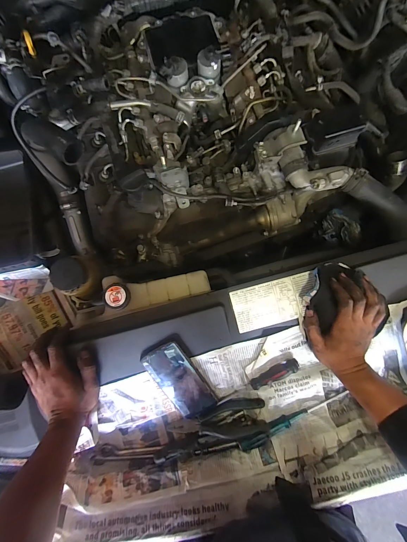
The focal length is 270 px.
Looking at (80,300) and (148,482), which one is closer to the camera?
(148,482)

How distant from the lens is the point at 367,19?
26.71 inches

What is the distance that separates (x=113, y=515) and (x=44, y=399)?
0.797 feet

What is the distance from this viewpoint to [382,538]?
146.9 cm

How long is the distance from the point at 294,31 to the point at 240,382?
886 millimetres

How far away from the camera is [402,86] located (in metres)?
0.656

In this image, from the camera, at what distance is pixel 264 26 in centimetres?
67.9

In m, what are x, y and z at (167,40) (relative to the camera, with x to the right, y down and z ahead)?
(-0.089, -0.576, 0.667)

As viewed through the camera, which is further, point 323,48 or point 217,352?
point 323,48

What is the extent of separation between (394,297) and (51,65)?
2.751 ft

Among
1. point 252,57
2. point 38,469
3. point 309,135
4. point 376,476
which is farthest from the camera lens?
point 252,57

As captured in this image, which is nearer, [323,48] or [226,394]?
[226,394]

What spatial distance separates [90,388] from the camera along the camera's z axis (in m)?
0.463

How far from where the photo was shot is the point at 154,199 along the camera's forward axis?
595 millimetres

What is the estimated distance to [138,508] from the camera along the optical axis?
473mm

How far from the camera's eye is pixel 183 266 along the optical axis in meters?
0.712

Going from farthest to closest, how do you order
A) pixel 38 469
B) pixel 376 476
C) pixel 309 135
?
pixel 309 135 > pixel 376 476 > pixel 38 469

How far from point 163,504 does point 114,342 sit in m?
0.301

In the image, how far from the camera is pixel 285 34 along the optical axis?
0.639 m

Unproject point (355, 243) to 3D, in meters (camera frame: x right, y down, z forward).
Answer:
(0.436, -0.078, 0.768)

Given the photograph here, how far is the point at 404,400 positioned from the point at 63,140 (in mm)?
740

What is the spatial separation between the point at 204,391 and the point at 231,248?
0.428 meters

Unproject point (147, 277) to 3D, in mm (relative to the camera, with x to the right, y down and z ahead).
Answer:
(-145, 16, 691)
